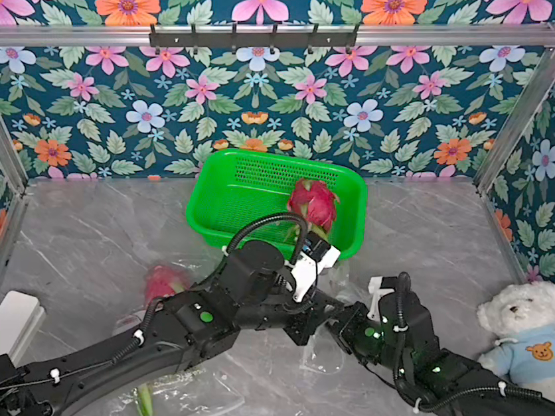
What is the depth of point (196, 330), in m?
0.563
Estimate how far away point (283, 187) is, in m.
1.176
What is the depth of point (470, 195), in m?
1.210
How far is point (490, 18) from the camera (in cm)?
93.5
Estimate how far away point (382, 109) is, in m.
1.105
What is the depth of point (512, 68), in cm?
101.6
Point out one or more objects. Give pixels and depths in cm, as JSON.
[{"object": "black hook rail", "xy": [273, 39], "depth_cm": 93.2}]
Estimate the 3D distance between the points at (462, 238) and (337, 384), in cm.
48.0
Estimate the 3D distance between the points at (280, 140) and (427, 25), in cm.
38.9
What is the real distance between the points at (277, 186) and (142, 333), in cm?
73.2
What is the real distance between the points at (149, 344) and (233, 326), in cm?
11.8
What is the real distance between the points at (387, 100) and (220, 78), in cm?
37.6
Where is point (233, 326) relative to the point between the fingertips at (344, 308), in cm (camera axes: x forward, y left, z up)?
-12.8, 16.8, 0.1
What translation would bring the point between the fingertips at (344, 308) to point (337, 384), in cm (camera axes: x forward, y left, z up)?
17.1, -2.8, -16.9
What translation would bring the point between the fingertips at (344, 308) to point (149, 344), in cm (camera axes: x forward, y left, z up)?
-20.1, 26.0, -0.4
